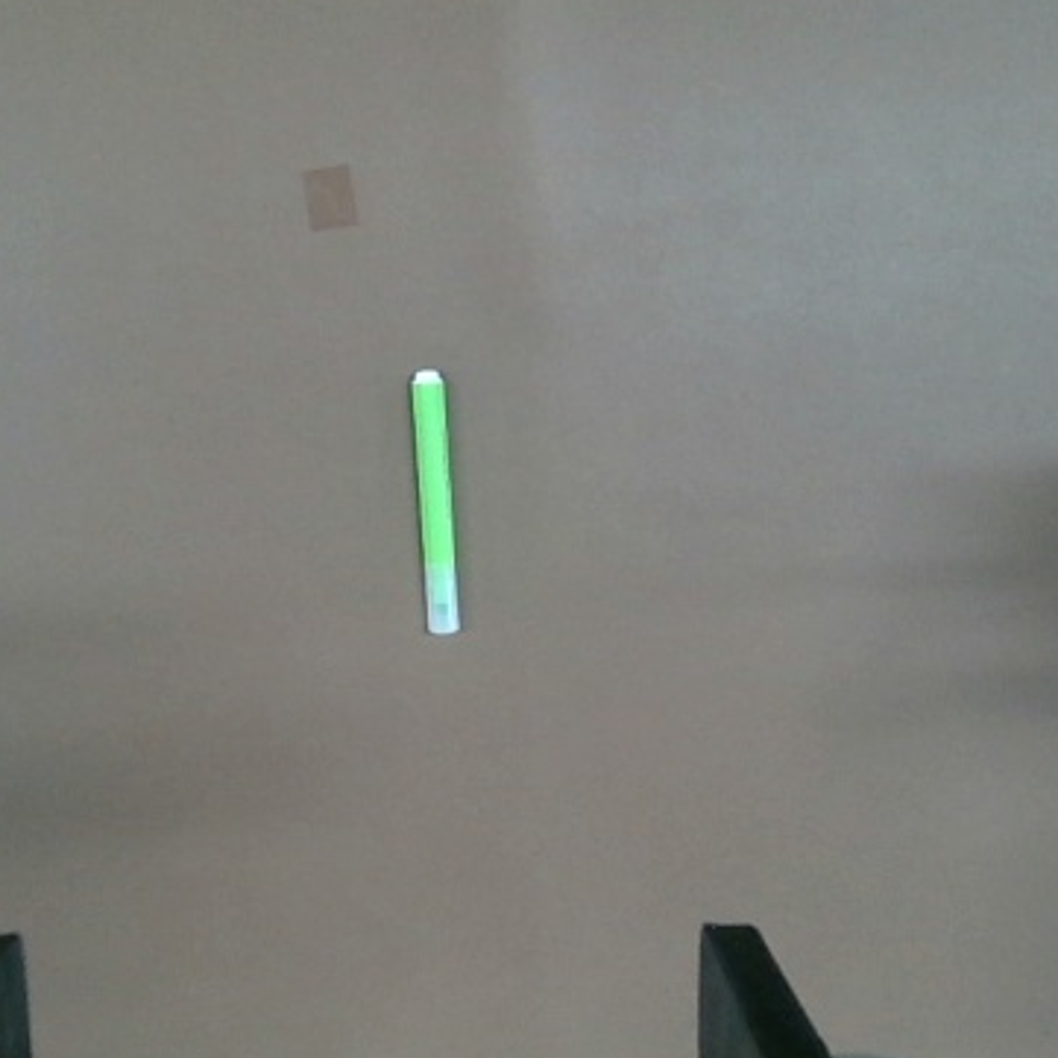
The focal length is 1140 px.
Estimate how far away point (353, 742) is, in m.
0.591
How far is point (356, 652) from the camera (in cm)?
58.6
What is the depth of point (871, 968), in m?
0.616
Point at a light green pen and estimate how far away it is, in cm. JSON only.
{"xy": [426, 388], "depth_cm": 56.5}
